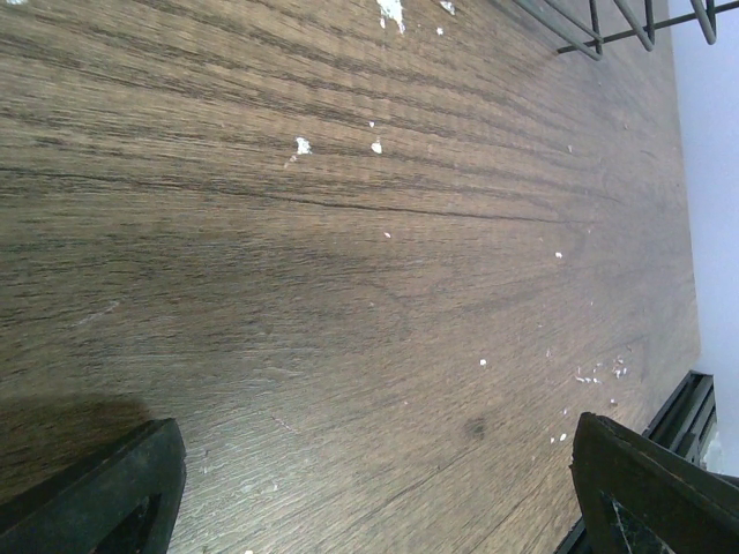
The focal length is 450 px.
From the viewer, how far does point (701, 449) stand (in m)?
0.547

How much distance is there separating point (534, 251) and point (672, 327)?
35.5 centimetres

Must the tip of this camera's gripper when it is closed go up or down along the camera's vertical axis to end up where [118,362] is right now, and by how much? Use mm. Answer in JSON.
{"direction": "up", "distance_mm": 18}

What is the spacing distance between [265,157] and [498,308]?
0.432 ft

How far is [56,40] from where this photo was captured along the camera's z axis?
88 millimetres

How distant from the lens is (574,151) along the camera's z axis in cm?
30.2

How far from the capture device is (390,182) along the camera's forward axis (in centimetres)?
16.0

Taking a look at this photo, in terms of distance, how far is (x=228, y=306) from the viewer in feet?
0.365

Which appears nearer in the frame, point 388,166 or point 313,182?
point 313,182

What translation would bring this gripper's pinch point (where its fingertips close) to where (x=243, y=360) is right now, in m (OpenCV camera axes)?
(-0.033, -0.015, 0.018)

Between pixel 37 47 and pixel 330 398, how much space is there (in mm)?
106

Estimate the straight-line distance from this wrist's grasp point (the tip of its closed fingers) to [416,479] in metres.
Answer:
0.074

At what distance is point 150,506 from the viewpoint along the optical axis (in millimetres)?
84

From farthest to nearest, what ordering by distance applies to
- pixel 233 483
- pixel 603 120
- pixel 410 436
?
1. pixel 603 120
2. pixel 410 436
3. pixel 233 483

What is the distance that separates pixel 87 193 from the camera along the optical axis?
0.296ft

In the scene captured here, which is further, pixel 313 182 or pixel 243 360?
pixel 313 182

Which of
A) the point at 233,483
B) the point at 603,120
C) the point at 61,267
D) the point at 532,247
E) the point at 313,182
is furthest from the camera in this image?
the point at 603,120

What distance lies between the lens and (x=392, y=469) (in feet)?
0.492

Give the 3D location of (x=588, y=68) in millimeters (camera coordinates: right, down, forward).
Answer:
(162, -160, 338)

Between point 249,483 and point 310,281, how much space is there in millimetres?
55

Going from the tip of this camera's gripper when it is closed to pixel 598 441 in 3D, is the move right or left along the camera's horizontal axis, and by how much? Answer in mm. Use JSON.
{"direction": "right", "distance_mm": 40}

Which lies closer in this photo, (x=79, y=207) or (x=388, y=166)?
(x=79, y=207)

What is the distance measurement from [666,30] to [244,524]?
29.71 inches

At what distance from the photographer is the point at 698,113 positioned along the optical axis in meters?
0.633

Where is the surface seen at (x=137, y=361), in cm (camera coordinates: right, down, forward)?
(-5.0, 1.7, 9.5)

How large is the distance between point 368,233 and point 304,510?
8.5 cm

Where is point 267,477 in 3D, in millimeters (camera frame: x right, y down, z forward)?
(-27, 50, 116)
